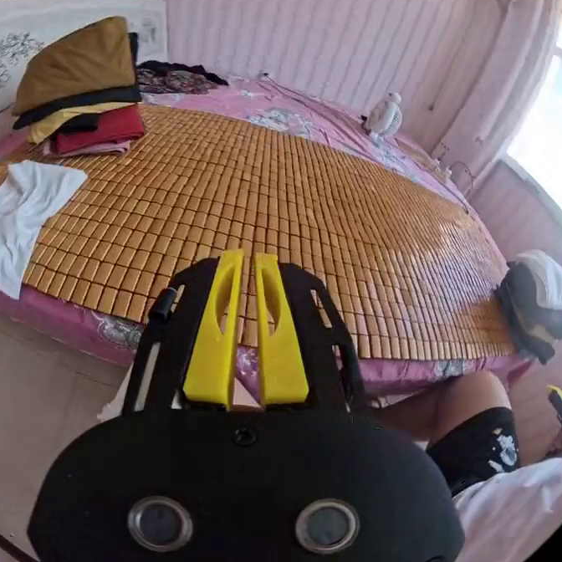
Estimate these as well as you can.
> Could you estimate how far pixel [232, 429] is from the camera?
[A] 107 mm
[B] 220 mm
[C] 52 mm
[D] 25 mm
[C]
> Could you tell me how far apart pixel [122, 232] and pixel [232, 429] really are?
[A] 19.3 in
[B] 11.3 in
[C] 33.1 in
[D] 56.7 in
[A]
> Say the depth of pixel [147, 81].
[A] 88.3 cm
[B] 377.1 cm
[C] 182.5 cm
[A]
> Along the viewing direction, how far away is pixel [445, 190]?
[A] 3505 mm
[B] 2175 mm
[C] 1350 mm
[C]
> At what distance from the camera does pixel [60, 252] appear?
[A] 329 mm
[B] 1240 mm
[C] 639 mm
[A]
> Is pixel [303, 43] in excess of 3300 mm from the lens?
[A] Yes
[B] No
[B]
